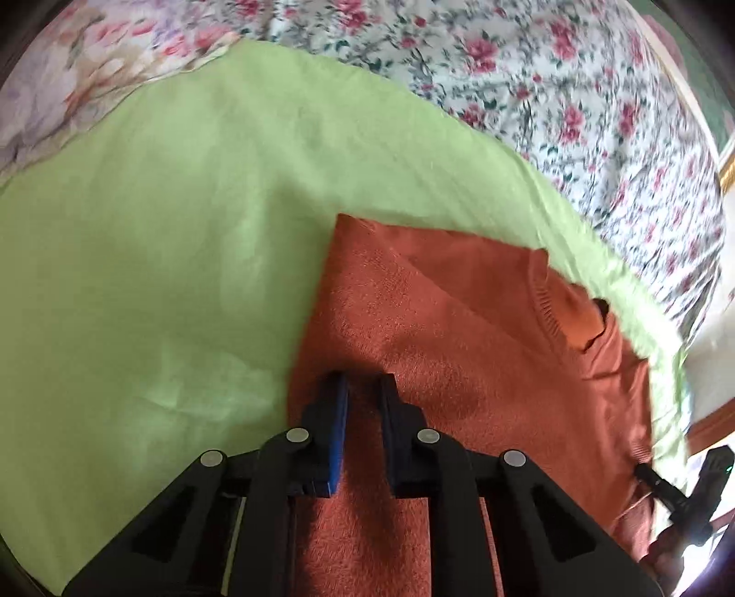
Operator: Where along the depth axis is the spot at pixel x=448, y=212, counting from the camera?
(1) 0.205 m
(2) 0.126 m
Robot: 1
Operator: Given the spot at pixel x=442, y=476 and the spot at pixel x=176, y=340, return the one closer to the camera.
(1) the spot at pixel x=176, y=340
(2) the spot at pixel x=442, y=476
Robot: 2
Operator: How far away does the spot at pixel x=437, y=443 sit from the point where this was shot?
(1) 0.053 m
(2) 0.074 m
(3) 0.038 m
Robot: 2
